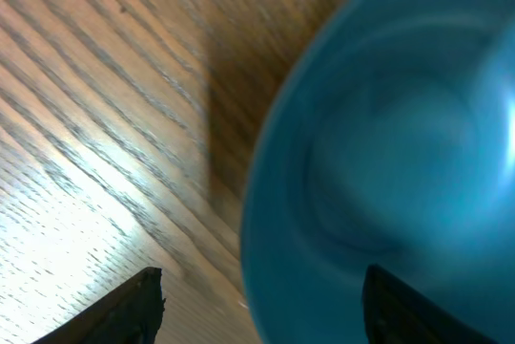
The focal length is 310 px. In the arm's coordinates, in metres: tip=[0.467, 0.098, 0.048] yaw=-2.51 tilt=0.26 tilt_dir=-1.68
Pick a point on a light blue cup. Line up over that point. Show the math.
Light blue cup: at (404, 175)
Where the gripper would land: (232, 211)
Gap right in the picture ≈ 0.084 m
Gap up in the picture ≈ 0.017 m
Picture right, in the arm's axes = (cos(yaw), sin(yaw)) = (cos(-2.51), sin(-2.51)) = (-0.807, -0.590)
Picture up, in the arm's axes = (-sin(yaw), cos(yaw)) = (0.590, -0.807)
Move = gap right × picture right + gap up × picture up = 0.084 × (-0.807, -0.590) + 0.017 × (0.590, -0.807) = (-0.058, -0.063) m
Goal = tip + move = (0.467, 0.098) + (-0.058, -0.063) = (0.409, 0.035) m
Length of the move = √((-0.058)² + (-0.063)²) = 0.086 m
Lined up to begin with (within 0.02 m)? 0.086 ≥ 0.02, so no
